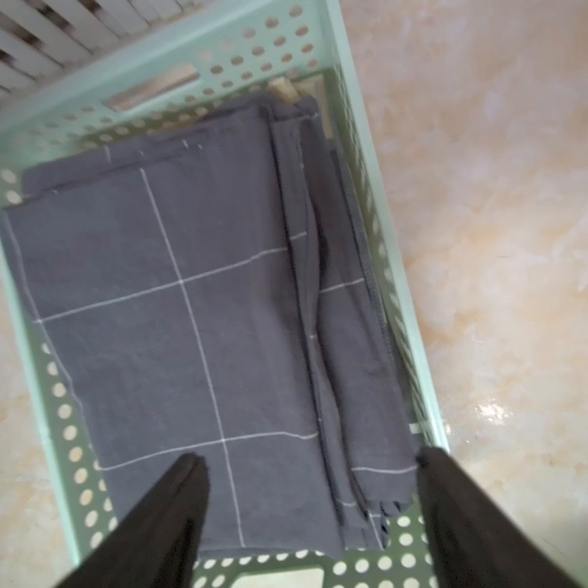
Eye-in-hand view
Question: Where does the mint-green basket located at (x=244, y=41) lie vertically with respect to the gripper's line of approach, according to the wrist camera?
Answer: Should be 12.5 cm up.

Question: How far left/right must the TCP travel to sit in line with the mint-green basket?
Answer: For the mint-green basket: 3.8 cm left.

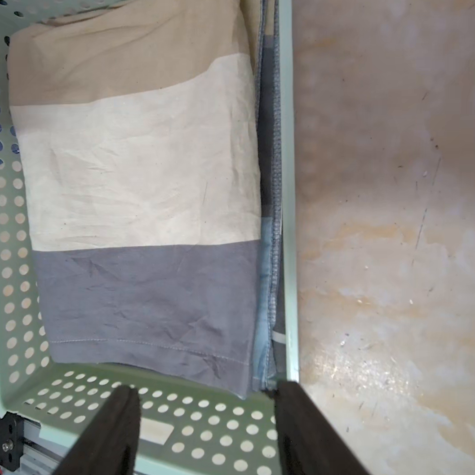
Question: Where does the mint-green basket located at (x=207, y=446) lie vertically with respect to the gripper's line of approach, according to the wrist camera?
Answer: Should be 11.9 cm down.

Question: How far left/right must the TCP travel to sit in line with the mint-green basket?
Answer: For the mint-green basket: 0.4 cm right.

